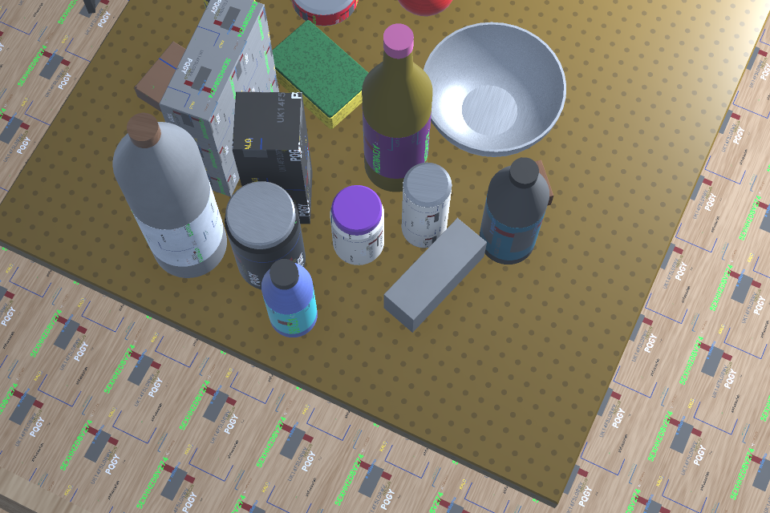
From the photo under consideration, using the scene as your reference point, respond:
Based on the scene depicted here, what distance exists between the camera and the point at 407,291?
1.426m

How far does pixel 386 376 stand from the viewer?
1.443 meters

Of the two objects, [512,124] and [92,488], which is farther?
[92,488]

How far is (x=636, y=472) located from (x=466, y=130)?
0.939 meters

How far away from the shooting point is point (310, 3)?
1.569 m

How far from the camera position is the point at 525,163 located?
131.9 centimetres

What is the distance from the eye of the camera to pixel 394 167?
145.4 cm

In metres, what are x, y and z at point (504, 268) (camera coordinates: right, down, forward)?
(0.140, 0.014, 1.487)

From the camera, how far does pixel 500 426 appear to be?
4.667 feet

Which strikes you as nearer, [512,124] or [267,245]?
[267,245]

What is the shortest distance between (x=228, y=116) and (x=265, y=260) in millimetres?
164

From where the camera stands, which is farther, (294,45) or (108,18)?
(108,18)

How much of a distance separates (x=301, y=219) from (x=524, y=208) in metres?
0.284

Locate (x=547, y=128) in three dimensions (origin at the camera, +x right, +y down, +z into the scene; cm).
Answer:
(18.8, -14.8, 147.4)

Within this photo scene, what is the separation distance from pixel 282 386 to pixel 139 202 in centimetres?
105.5

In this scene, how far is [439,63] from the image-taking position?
153.4cm

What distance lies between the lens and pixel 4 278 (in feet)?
7.738
